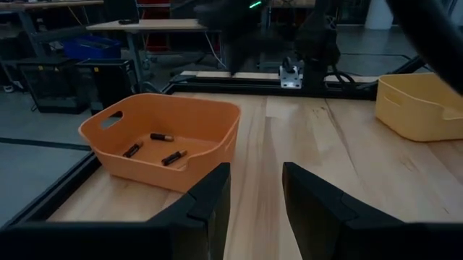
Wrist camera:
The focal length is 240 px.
### Going 0.48 meters along the direction the fingers point: short of the orange bin at (200, 121) still?
No

### In this wrist-cam shot, is the yellow bin at (418, 103) on the left or the right side of the fingers?
Right

### Tell me the sideways offset of the orange bin at (200, 121) relative to the end effector.
0.066 meters left

### After a 0.38 meters push forward along its pointing axis, is the end effector still shy of the yellow bin at (418, 103)?
No

